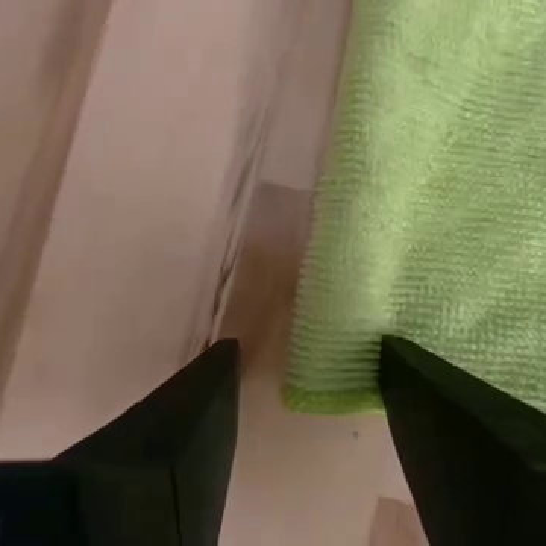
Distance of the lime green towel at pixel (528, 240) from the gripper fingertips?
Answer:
52 mm
